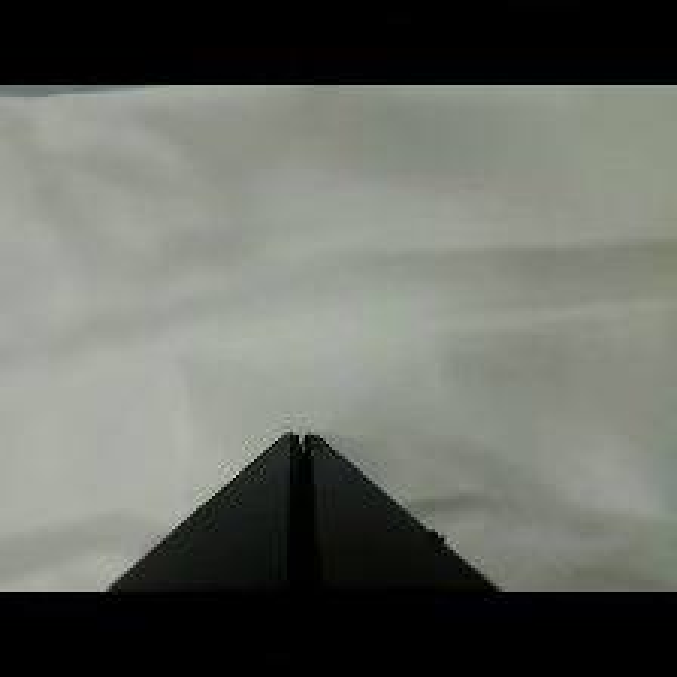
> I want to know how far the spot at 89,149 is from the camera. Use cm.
roughly 20.4 centimeters
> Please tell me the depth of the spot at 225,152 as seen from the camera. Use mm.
roughly 230 millimeters
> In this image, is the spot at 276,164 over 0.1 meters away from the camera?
yes
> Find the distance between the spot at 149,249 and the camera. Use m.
roughly 0.219 meters
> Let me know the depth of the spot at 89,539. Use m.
roughly 0.222 meters
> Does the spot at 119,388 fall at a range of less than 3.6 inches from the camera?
no
